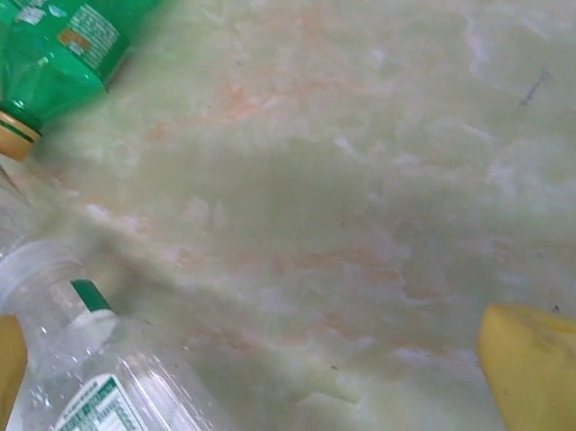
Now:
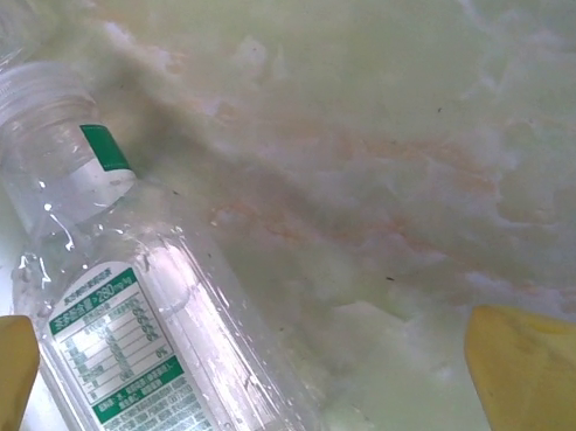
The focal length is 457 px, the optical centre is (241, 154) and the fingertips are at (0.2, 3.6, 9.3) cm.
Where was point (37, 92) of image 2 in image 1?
[38, 262]
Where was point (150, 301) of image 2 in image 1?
[127, 401]
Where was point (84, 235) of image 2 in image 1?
[76, 362]
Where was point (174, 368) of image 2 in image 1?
out of view
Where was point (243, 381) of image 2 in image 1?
out of view
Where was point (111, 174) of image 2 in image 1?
[95, 314]
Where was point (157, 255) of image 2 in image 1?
[132, 366]
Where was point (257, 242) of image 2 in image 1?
[222, 358]
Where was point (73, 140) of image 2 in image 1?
[66, 293]
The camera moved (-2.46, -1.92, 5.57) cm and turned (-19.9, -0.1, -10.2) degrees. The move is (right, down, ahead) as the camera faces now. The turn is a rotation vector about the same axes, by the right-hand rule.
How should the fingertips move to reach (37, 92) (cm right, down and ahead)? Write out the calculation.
Match in image 1: (38, 262)
Lens distortion: small
Without the rotation = (38, 262) rotated by (19.9, 0.1, 10.2) degrees = (39, 65)
Parallax in y = 65 - 92 = -27 px
Pixels from centre = 65 - 154 = -89 px
Depth = (focal length * move down - pixels from centre * move ahead) / parallax = (457 * (-1.92) - (-89) * 5.57) / (-27) = (-877.44 - (-495.73)) / (-27) = -381.71 / (-27) = 14.1 cm
Right of the camera = (x - centre x) * depth / focal length = (37 - 241) * 14.1 / 457 = -6.3 cm
Down from the camera = (y - centre y) * depth / focal length = (92 - 154) * 14.1 / 457 = -1.9 cm
Offset = (right, down, depth) - fingertips = (-6.3, -1.9, 14.1) - (0.2, 3.6, 9.3) = (-6.5, -5.5, 4.8) cm
Between the fingers? no
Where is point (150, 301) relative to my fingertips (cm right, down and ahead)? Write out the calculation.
Match in image 1: (127, 401)
Lens distortion: small
Without the rotation = (127, 401) rotated by (19.9, 0.1, 10.2) degrees = (115, 202)
Parallax in y = 202 - 301 = -99 px
Pixels from centre = 202 - 154 = 48 px
Depth = (focal length * move down - pixels from centre * move ahead) / parallax = (457 * (-1.92) - 48 * 5.57) / (-99) = (-877.44 - 267.36) / (-99) = -1144.8 / (-99) = 11.6 cm
Right of the camera = (x - centre x) * depth / focal length = (150 - 241) * 11.6 / 457 = -2.3 cm
Down from the camera = (y - centre y) * depth / focal length = (301 - 154) * 11.6 / 457 = 3.7 cm
Offset = (right, down, depth) - fingertips = (-2.3, 3.7, 11.6) - (0.2, 3.6, 9.3) = (-2.5, 0.1, 2.3) cm
Between the fingers? no
